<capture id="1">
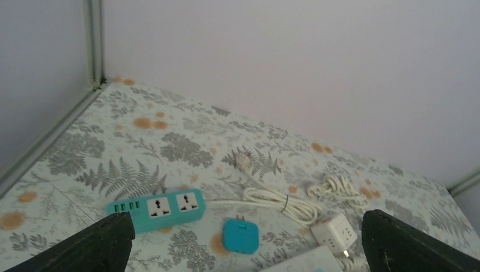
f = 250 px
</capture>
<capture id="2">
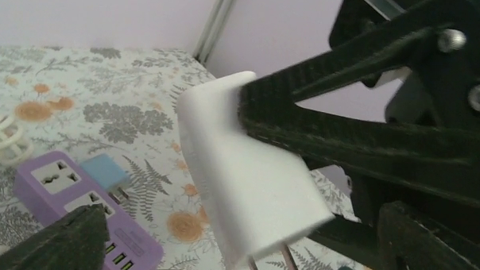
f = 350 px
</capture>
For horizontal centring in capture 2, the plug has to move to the right.
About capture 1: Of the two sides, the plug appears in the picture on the right.
